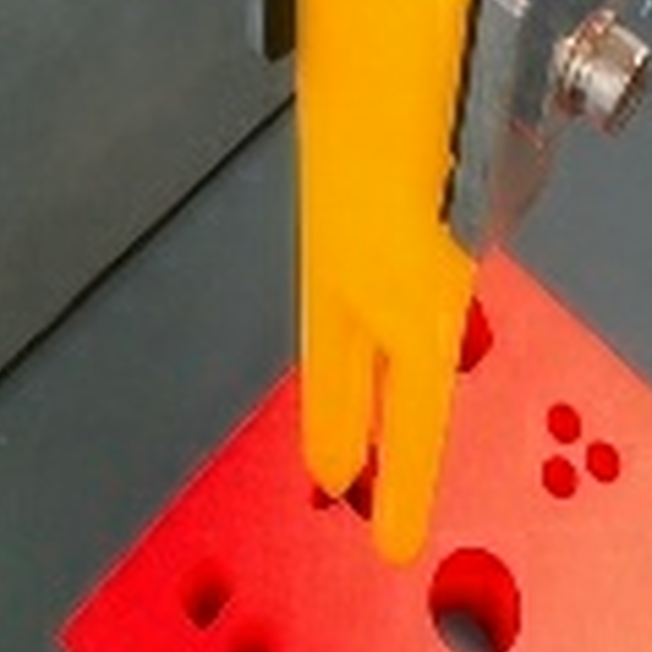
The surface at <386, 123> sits 14.7 cm from the camera.
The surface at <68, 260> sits 43.6 cm from the camera.
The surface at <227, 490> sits 35.4 cm from the camera.
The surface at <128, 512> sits 40.2 cm from the camera.
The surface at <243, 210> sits 47.9 cm from the camera.
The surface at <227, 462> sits 36.0 cm from the camera.
